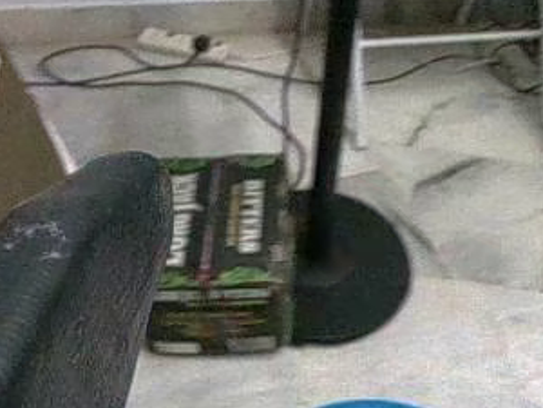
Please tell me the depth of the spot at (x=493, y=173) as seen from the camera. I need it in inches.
47.6 inches
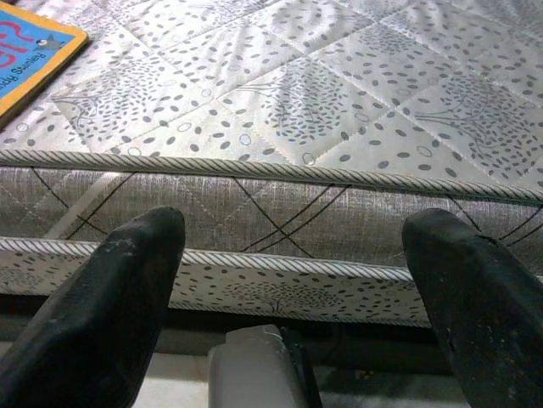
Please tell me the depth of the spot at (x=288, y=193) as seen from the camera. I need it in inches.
9.0 inches
